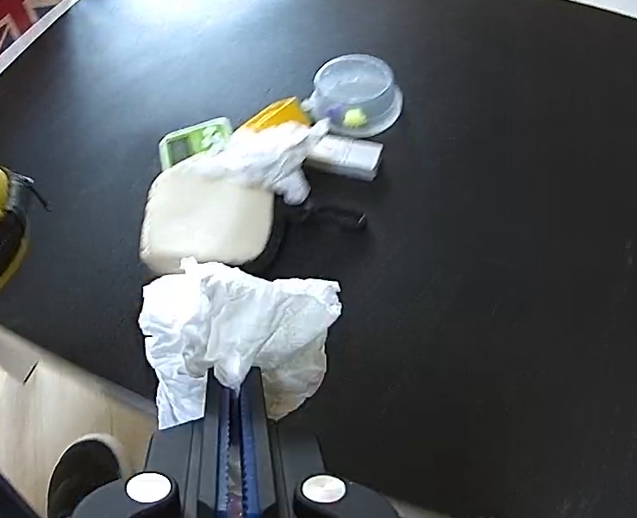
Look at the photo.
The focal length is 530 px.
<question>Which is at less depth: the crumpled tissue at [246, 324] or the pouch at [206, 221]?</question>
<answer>The crumpled tissue, it seems.</answer>
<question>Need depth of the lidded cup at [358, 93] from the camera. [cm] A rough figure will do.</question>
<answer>Maybe 32 cm.</answer>
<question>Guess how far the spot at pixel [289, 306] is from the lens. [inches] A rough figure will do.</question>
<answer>It's about 5 in away.</answer>
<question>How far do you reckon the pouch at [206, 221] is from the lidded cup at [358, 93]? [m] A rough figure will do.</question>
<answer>Around 0.13 m, point to point.</answer>
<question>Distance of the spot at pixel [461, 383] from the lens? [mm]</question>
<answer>Somewhere near 236 mm.</answer>
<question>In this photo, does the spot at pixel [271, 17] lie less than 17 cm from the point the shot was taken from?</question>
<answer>no</answer>
